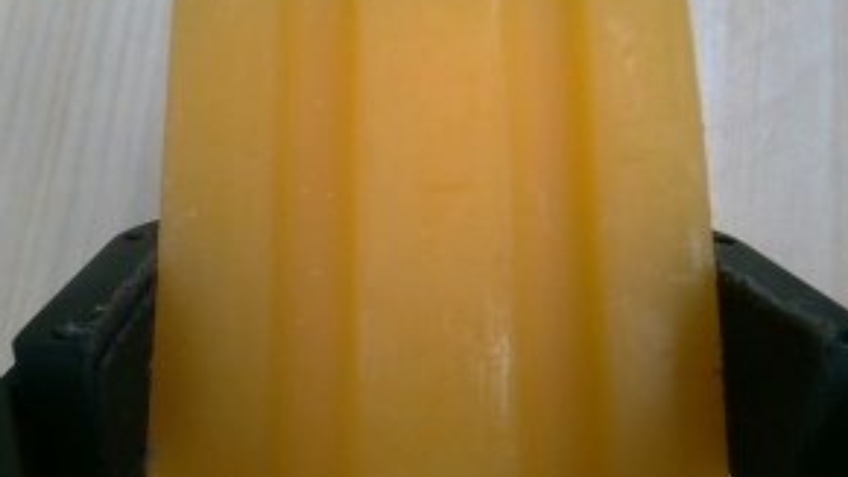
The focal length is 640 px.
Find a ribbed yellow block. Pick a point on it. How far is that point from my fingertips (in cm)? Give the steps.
Where the fingertips would meet: pixel (416, 259), depth ≈ 11.4 cm
Ribbed yellow block: pixel (431, 229), depth ≈ 7.4 cm
Forward = object depth − fingertip depth = 7.4 − 11.4 = -4.0 cm
Right of the fingertips ≈ -0.2 cm
Down from the fingertips ≈ -0.6 cm
Straight-line distance = √(forward² + right² + down²) = √((-4.0)² + (-0.2)² + (-0.6)²) = 4.0 cm
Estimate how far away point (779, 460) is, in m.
0.069
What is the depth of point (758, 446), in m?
0.072
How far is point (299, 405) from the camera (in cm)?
7.3
